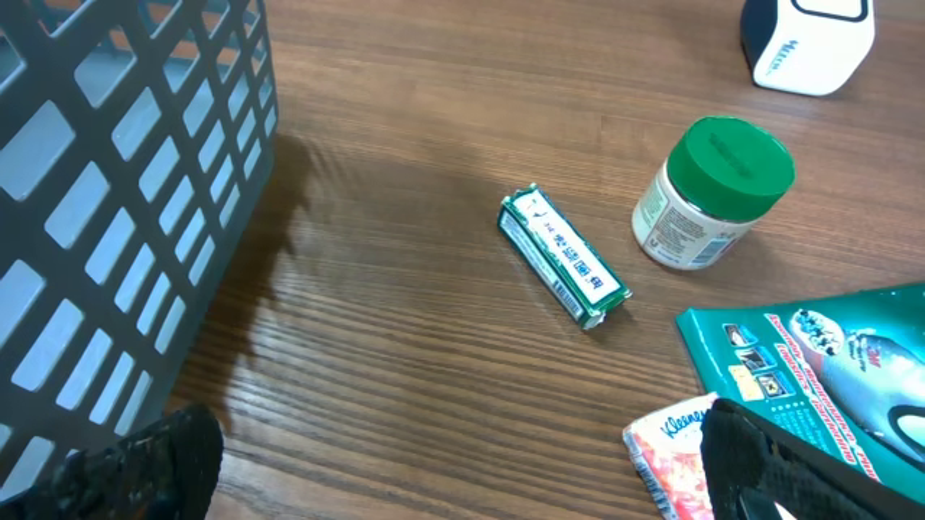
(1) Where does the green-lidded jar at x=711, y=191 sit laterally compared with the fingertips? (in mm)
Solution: Right by 140 mm.
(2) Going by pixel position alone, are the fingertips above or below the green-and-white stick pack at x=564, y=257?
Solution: Below.
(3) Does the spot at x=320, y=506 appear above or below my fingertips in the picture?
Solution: Below.
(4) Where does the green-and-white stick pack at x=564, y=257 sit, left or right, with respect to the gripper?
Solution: Right.
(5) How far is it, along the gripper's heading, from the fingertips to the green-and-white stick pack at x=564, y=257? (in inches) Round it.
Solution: Around 7 in.
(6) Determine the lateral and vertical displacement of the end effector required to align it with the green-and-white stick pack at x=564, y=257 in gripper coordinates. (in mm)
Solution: Right by 62 mm, down by 53 mm.
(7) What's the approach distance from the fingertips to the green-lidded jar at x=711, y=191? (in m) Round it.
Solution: Around 0.18 m.
